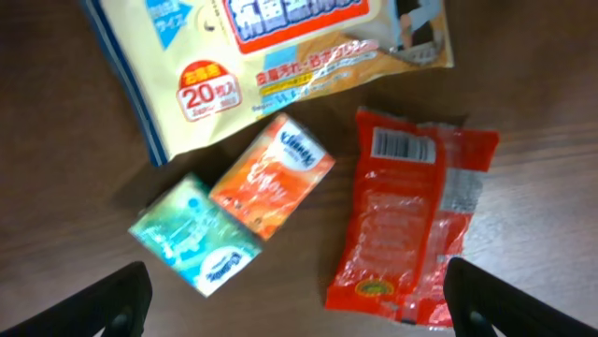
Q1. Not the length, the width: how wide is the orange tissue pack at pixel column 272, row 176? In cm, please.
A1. I'd say 5.2 cm.

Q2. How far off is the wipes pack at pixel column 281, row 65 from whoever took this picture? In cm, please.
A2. 19.2 cm, roughly.

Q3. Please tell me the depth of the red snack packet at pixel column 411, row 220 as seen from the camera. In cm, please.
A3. Approximately 21.7 cm.

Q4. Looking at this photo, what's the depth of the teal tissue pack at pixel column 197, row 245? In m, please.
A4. The camera is 0.205 m from the teal tissue pack at pixel column 197, row 245.

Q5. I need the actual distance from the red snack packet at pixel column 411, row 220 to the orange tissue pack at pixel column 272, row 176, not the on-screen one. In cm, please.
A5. Roughly 10.4 cm in a straight line.

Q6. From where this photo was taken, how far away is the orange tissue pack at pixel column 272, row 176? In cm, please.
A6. Its depth is about 20.5 cm.

